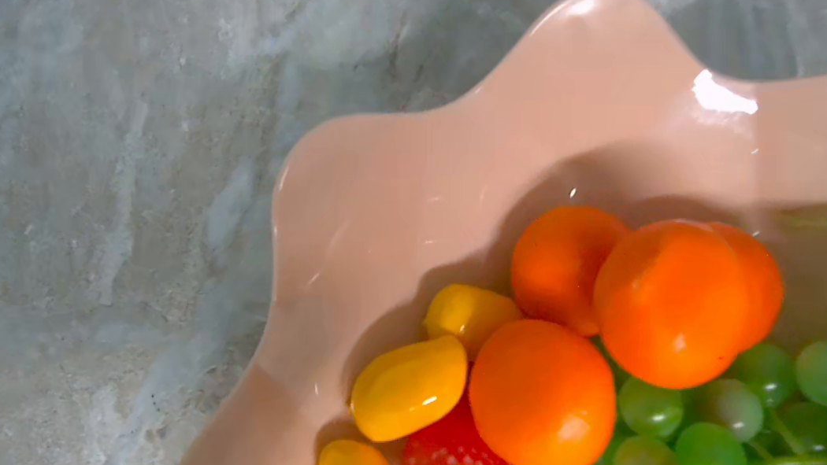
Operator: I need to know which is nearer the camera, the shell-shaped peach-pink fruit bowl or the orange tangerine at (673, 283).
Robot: orange tangerine
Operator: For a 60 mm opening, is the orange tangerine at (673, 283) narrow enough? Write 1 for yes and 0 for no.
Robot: 1
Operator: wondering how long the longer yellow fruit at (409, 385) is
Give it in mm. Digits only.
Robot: 37
